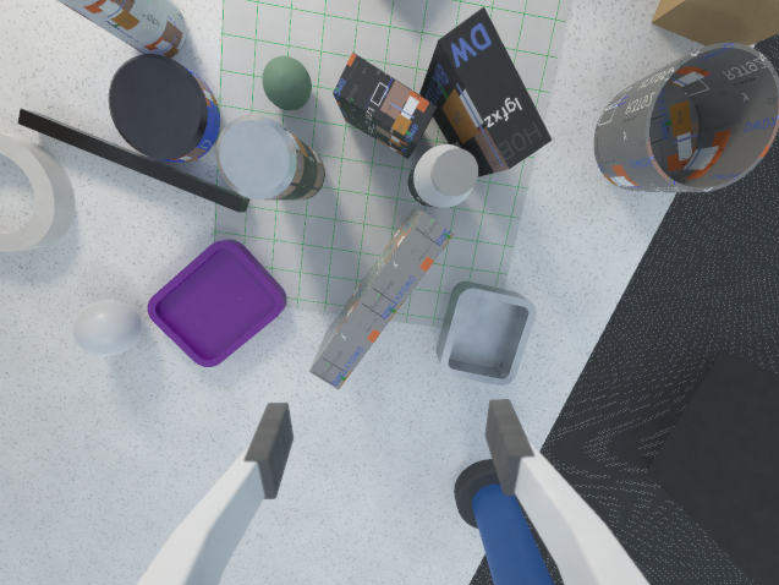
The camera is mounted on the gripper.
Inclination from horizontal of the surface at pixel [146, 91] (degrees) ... 0
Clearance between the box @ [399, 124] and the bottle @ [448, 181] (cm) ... 0.8
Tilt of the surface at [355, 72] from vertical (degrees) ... 90
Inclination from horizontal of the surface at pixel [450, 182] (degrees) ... 0
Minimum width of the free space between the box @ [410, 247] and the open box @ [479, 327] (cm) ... 5.6
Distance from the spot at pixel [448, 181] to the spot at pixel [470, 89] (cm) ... 6.2
